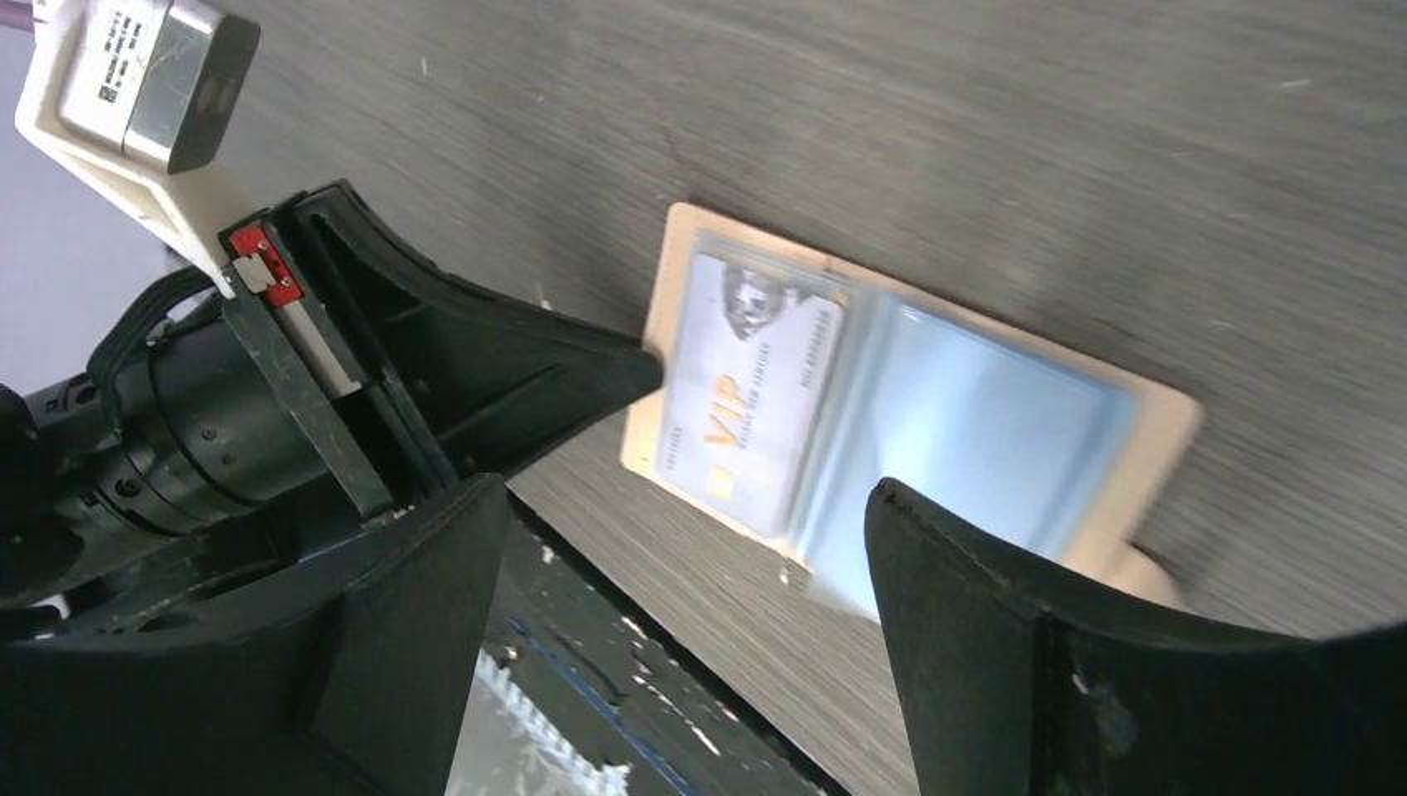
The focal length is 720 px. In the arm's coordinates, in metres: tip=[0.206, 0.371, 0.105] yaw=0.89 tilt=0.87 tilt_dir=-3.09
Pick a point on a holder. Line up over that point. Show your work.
Holder: pixel (744, 398)
Going straight down, the gripper lands at: (868, 404)
Gap right in the image ≈ -0.041 m
Gap up in the image ≈ -0.004 m
Image right, in the arm's axes = (cos(yaw), sin(yaw)) = (cos(0.89), sin(0.89)) = (0.629, 0.777)
Image up, in the arm's axes = (-sin(yaw), cos(yaw)) = (-0.777, 0.629)
Move = gap right * image right + gap up * image up = -0.041 * (0.629, 0.777) + (-0.004) * (-0.777, 0.629) = (-0.023, -0.034) m
New position = tip + move = (0.206, 0.371) + (-0.023, -0.034) = (0.183, 0.337) m
Distance to move = sqrt((-0.023)^2 + (-0.034)^2) = 0.041 m
Already lined up (within 0.02 m)? 0.041 >= 0.02, so no
